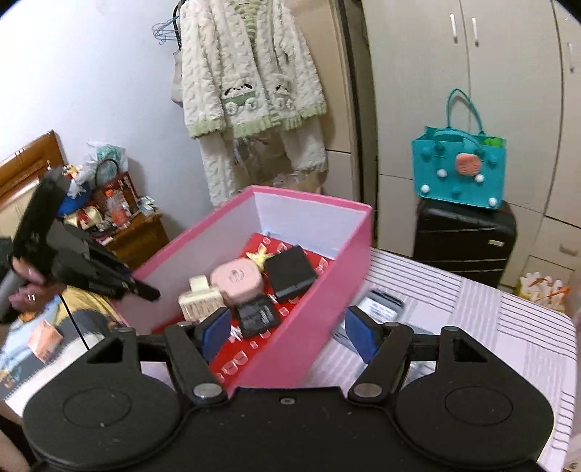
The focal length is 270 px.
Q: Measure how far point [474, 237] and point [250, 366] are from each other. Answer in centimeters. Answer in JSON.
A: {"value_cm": 81.2}
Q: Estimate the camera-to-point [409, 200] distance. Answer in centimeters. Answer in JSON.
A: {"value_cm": 101.5}
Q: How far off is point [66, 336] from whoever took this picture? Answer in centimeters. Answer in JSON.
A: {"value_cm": 67.9}
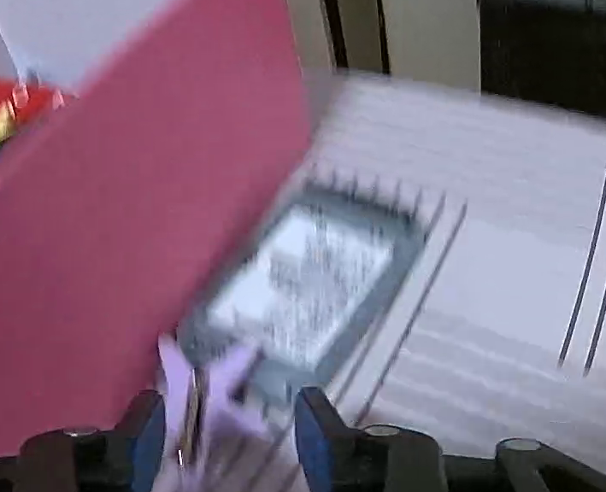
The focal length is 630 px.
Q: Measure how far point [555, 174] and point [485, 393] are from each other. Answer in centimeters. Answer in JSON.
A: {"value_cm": 11.7}
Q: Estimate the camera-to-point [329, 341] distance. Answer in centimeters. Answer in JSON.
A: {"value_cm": 22.1}
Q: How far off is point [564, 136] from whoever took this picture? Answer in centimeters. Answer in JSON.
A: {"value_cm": 29.0}
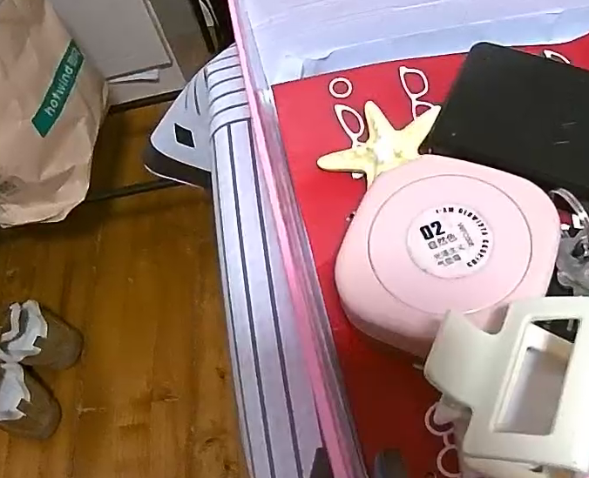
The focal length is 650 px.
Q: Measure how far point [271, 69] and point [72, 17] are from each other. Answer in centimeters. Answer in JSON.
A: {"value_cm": 101.4}
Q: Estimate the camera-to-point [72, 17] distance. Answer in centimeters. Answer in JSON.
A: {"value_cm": 115.2}
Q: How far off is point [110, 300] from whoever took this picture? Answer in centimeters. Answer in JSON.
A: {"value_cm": 110.7}
